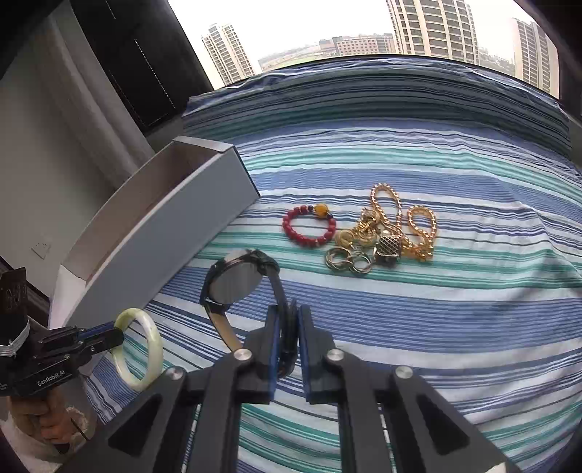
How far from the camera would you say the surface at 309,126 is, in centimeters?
The camera is separated from the surface at 309,126 by 47 centimeters.
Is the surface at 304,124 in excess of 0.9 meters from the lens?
No.
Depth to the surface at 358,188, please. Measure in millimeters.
The depth of the surface at 358,188 is 302 millimeters.
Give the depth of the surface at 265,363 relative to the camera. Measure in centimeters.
The depth of the surface at 265,363 is 7 centimeters.
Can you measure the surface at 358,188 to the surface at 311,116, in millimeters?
The distance of the surface at 358,188 from the surface at 311,116 is about 302 millimeters.
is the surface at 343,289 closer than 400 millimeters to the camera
Yes.
